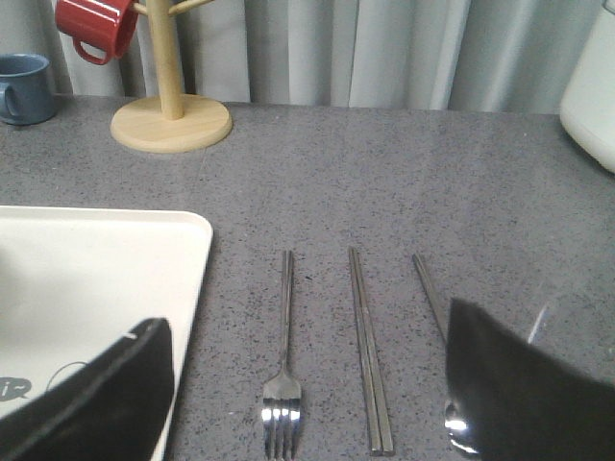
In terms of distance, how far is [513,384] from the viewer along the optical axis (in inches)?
3.37

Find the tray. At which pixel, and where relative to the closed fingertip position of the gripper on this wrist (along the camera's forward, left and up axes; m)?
(97, 270), offset (0.280, 0.175, -0.010)

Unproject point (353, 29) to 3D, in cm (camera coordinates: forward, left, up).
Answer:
(62.6, -6.4, 25.0)

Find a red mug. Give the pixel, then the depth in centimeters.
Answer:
(97, 23), 50.2 centimeters

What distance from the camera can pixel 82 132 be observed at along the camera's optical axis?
586 millimetres

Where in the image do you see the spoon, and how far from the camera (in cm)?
(431, 289), 39.6 cm

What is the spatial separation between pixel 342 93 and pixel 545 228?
0.337 m

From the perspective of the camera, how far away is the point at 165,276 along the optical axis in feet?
1.295

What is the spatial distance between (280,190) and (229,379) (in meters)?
0.231

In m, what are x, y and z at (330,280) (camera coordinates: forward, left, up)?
(0.400, -0.022, -0.052)

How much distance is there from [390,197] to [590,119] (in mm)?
255

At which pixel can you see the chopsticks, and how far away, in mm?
(367,356), 337 mm

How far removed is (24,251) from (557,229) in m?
0.495

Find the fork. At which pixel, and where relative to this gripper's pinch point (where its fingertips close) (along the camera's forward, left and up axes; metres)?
[285,327], offset (0.241, 0.017, -0.050)

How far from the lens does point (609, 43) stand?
1.672ft

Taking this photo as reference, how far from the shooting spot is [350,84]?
0.672m

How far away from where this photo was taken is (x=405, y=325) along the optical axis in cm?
36.6

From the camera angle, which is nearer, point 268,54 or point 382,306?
point 382,306

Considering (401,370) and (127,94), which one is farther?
(127,94)

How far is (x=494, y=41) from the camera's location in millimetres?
645

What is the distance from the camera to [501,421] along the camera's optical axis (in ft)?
0.299

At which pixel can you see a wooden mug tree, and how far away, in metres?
(171, 115), 0.594 metres

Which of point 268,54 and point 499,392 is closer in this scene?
point 499,392
